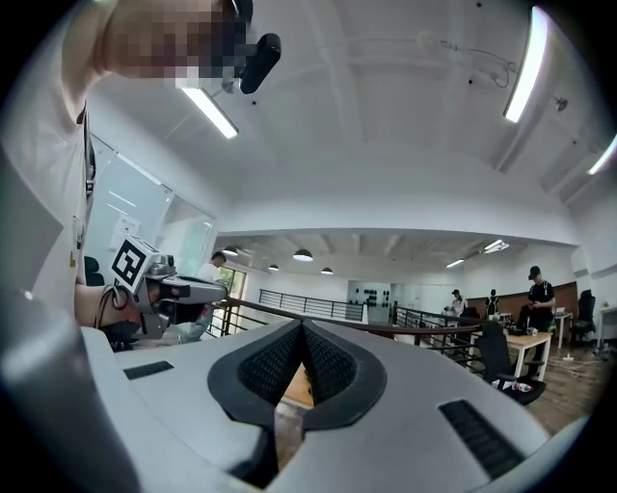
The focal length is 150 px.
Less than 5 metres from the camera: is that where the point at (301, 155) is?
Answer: Yes.
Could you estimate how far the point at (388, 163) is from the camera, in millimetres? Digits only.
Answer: 2051
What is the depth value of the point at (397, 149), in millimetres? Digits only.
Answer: 2076
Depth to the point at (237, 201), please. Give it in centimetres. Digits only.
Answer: 295.0
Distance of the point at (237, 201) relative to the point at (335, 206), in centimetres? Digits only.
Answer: 216.7
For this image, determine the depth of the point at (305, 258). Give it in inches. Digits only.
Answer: 156.8
